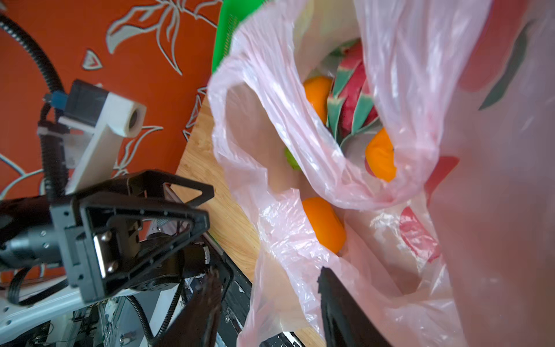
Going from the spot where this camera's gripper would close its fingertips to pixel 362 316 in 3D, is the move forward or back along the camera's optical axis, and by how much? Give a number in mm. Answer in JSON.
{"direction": "back", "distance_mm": 30}

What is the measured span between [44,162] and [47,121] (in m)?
0.031

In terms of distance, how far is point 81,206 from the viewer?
121 mm

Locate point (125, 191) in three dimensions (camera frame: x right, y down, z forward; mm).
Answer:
(-138, 21, 184)

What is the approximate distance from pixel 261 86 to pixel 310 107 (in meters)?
0.041

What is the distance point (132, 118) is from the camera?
0.176 m

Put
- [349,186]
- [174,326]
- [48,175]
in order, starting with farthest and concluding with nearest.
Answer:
[48,175]
[349,186]
[174,326]

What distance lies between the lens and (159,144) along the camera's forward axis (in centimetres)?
60.4

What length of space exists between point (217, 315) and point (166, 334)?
0.034m

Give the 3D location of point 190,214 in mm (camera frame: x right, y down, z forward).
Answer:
(-64, 34, 154)

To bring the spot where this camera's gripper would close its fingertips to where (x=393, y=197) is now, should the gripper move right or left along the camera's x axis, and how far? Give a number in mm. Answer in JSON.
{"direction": "right", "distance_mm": 63}

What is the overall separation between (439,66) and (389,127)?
3.0cm

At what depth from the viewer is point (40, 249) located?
0.152 m

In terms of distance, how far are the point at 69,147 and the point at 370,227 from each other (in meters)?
0.328

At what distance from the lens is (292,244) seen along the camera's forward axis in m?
0.210

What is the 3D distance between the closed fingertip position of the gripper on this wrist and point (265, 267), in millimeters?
150

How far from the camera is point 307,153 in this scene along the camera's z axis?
0.119 m

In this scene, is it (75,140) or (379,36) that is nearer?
(379,36)

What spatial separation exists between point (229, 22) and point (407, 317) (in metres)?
0.548

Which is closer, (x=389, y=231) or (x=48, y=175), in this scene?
(x=48, y=175)

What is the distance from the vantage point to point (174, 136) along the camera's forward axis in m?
0.627

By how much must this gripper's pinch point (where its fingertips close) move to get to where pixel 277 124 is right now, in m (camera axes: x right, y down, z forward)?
(0.005, -0.078, 0.036)

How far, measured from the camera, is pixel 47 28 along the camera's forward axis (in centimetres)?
39.0

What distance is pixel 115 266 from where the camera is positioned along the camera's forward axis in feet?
0.440

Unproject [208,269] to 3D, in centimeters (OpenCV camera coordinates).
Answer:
(-13.3, 20.5, 41.7)

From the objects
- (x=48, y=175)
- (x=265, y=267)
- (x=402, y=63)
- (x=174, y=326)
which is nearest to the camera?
(x=174, y=326)

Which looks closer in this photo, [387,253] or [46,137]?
[46,137]
